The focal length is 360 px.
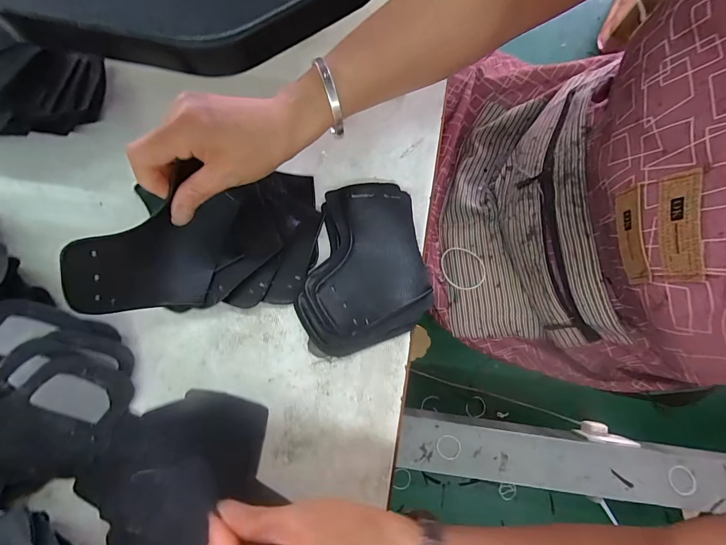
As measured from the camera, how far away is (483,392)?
3.346 feet

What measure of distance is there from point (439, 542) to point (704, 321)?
0.201 metres

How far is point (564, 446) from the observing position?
75.1 cm

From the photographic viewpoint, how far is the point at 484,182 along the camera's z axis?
0.440m

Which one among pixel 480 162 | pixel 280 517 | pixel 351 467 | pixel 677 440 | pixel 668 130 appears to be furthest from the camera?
pixel 677 440

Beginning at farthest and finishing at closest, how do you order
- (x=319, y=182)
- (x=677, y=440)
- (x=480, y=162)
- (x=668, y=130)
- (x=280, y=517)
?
1. (x=677, y=440)
2. (x=480, y=162)
3. (x=319, y=182)
4. (x=280, y=517)
5. (x=668, y=130)

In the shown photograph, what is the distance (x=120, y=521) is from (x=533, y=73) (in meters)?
0.601

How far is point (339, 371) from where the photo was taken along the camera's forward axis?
30.7 centimetres

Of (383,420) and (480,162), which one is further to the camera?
(480,162)

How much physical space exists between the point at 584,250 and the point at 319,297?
235 millimetres

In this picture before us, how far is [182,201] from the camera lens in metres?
0.255

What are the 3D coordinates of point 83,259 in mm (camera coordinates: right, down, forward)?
(-180, -8, 235)

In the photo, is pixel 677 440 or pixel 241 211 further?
pixel 677 440

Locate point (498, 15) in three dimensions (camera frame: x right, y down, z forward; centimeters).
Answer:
(10.4, -19.7, 27.9)

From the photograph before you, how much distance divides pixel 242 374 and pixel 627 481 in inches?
34.04

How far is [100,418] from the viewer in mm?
285

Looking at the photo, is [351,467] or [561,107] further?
[561,107]

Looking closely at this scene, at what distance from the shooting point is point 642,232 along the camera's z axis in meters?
0.218

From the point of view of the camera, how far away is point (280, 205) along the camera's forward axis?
0.320m

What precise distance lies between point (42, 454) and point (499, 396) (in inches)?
38.90

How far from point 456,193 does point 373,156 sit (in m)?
0.132

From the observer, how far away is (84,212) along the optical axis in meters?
0.325

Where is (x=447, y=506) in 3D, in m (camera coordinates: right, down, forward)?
(0.219, 0.609, 0.949)
